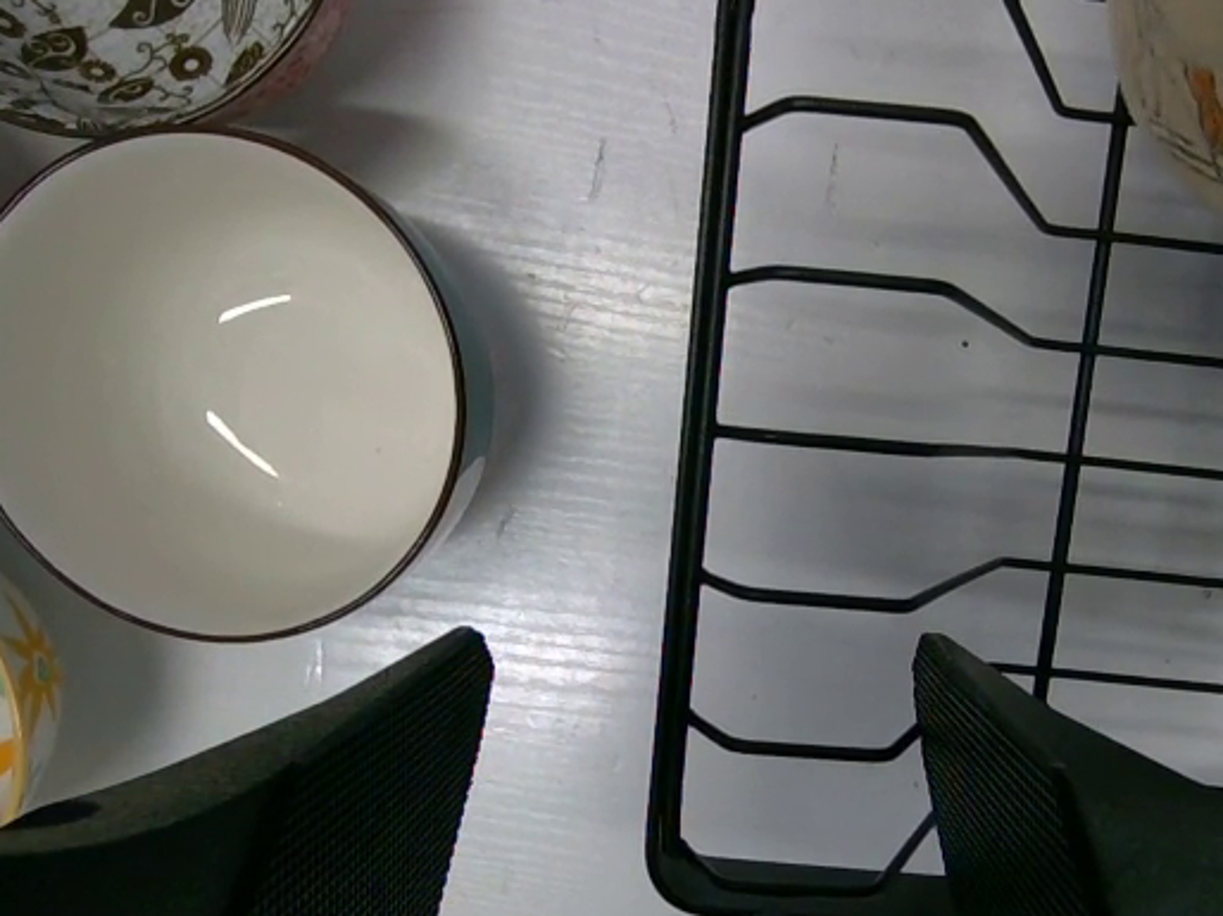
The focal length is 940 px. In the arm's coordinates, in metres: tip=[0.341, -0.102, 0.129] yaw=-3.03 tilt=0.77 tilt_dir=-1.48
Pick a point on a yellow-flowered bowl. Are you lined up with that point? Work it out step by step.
Yellow-flowered bowl: pixel (15, 653)
Going straight down, the gripper lands at: (697, 649)
Offset right in the image ≈ -0.175 m
Offset up in the image ≈ -0.023 m
Image right, in the arm's axes = (cos(yaw), sin(yaw)) = (cos(-3.03), sin(-3.03)) = (-0.994, -0.111)
Image up, in the arm's axes = (-sin(yaw), cos(yaw)) = (0.111, -0.994)
Move = offset right · image right + offset up · image up = -0.175 · (-0.994, -0.111) + (-0.023) · (0.111, -0.994) = (0.171, 0.042) m
Target = tip + move = (0.341, -0.102) + (0.171, 0.042) = (0.512, -0.060) m
Distance to move = √(0.171² + 0.042²) = 0.176 m
Lined up (within 0.02 m)? 0.176 ≥ 0.02, so no
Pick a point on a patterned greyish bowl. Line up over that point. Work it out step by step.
Patterned greyish bowl: pixel (89, 46)
Going straight down, the gripper lands at: (697, 649)
Offset right in the image ≈ -0.159 m
Offset up in the image ≈ 0.131 m
Image right, in the arm's axes = (cos(yaw), sin(yaw)) = (cos(-3.03), sin(-3.03)) = (-0.994, -0.111)
Image up, in the arm's axes = (-sin(yaw), cos(yaw)) = (0.111, -0.994)
Move = offset right · image right + offset up · image up = -0.159 · (-0.994, -0.111) + 0.131 · (0.111, -0.994) = (0.173, -0.113) m
Target = tip + move = (0.341, -0.102) + (0.173, -0.113) = (0.514, -0.215) m
Distance to move = √(0.173² + (-0.113)²) = 0.207 m
Lined up before the move (within 0.02 m)? 0.207 ≥ 0.02, so no
